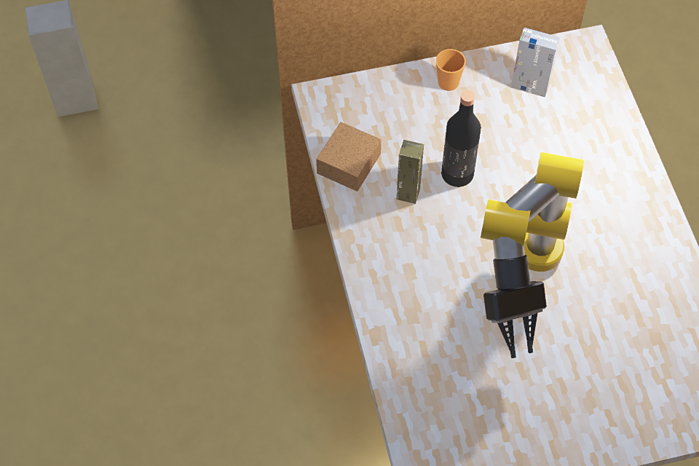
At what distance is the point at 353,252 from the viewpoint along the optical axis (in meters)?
2.76

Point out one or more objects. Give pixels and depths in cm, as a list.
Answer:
- cup (449,68): 299.1 cm
- bottle (461,143): 269.7 cm

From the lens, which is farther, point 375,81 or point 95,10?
point 95,10

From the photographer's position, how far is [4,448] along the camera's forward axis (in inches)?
137.14

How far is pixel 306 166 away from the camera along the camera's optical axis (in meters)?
3.55

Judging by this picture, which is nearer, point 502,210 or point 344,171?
point 502,210

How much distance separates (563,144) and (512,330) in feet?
1.94

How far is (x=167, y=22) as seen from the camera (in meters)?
4.25

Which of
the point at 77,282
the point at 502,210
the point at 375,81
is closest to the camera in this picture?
the point at 502,210

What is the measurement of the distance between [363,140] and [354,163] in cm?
6.5

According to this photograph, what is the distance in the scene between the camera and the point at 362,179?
2842 mm

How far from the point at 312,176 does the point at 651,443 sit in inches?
55.96

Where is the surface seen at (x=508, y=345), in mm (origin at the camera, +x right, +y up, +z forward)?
(324, -229, 2515)

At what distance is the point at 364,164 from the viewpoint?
2807mm

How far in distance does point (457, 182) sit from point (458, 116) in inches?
8.54

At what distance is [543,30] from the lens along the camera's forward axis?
3257 mm

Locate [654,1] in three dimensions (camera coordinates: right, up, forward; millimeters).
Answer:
(1058, 802, 4291)

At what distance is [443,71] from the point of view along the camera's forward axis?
2.91m
